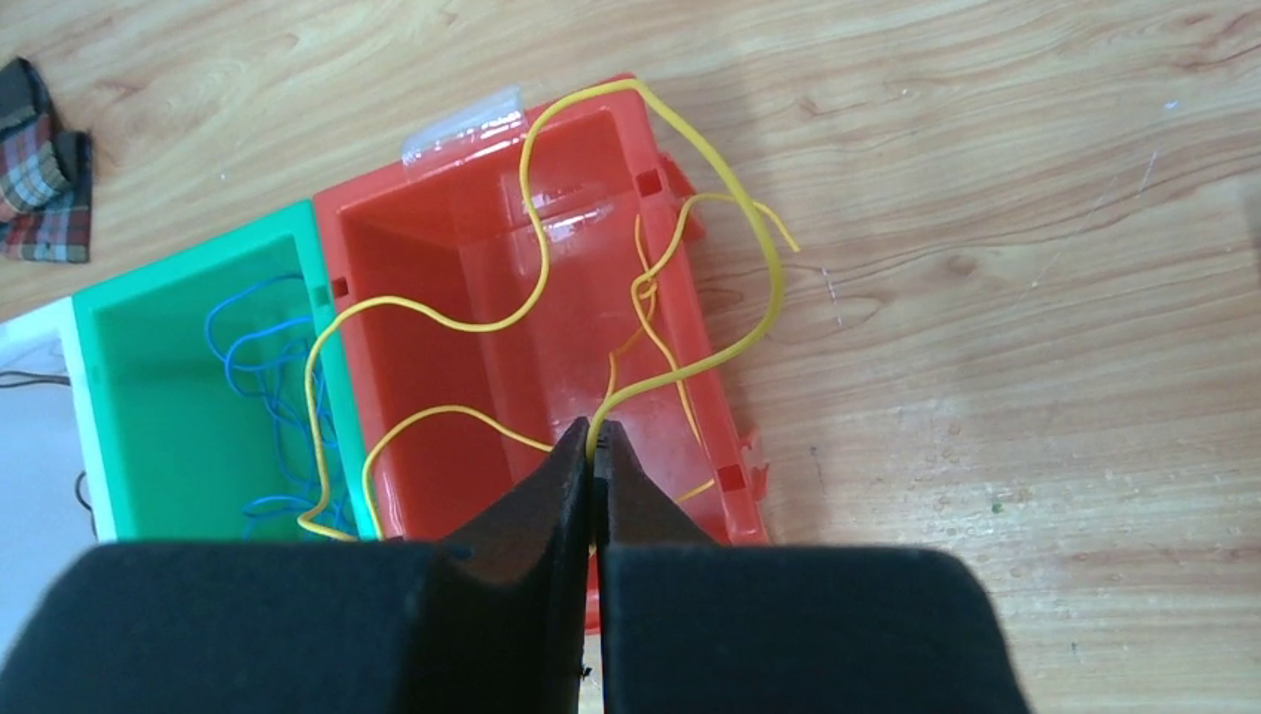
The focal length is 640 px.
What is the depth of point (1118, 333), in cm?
22.0
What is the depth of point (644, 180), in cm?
18.8
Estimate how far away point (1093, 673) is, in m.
0.22
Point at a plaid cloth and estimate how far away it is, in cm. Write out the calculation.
Pixel: (45, 155)
Edge pixels: (46, 91), (46, 261)
Size in pixels = 261 - 91 = 170 px
Physical size: about 9.8 cm
Depth = focal length * physical size / size in pixels = 640 * 9.8 / 170 = 36.9 cm
